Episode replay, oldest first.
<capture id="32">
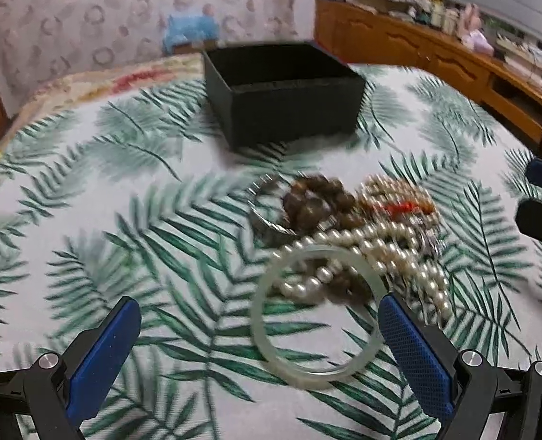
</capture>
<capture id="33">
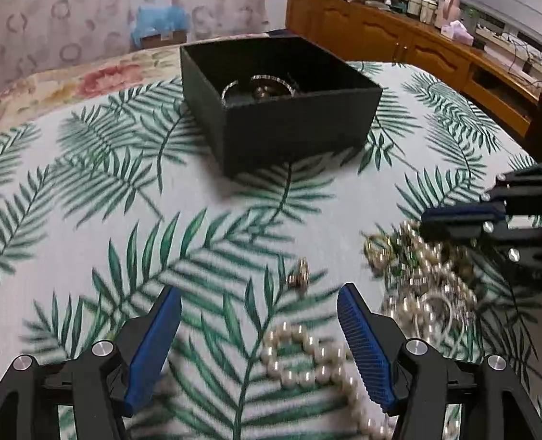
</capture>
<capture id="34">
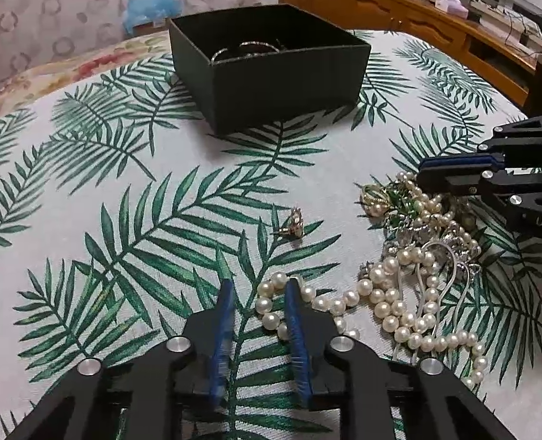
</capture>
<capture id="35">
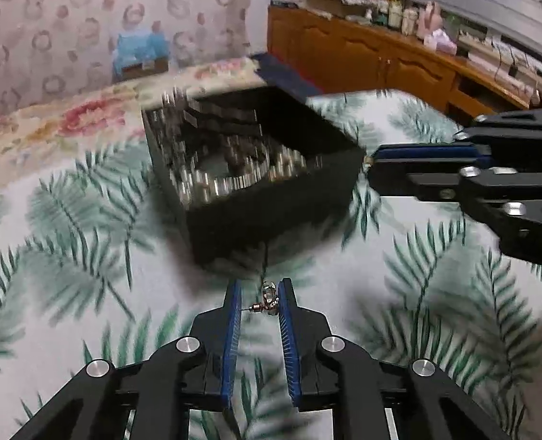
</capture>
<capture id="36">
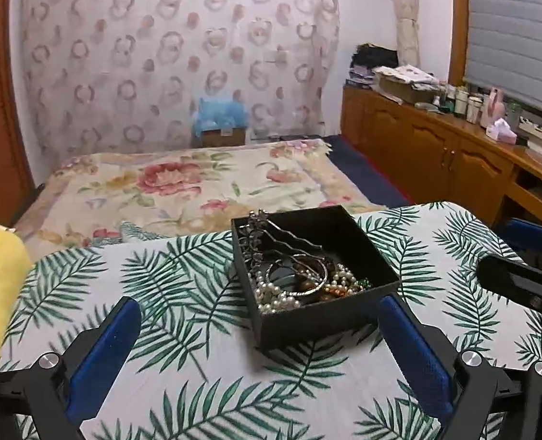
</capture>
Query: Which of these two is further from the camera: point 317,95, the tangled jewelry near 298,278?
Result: Point 317,95.
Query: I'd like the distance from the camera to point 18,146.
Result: 86.0 cm.
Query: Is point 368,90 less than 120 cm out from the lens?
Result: No.
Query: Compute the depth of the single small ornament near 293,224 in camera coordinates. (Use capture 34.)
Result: 14.8 cm.
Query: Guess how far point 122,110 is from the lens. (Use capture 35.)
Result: 93.5 cm.
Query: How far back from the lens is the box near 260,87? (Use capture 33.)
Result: 24.8 cm.
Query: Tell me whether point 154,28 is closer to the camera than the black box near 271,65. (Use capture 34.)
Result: No.
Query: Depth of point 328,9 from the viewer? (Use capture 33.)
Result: 153.3 cm.
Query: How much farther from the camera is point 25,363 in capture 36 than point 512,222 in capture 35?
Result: 11.0 cm.
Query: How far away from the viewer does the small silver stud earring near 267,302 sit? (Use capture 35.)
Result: 16.9 cm.
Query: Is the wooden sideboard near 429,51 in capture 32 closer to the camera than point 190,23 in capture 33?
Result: Yes.
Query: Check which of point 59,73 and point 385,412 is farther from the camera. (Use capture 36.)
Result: Point 59,73.
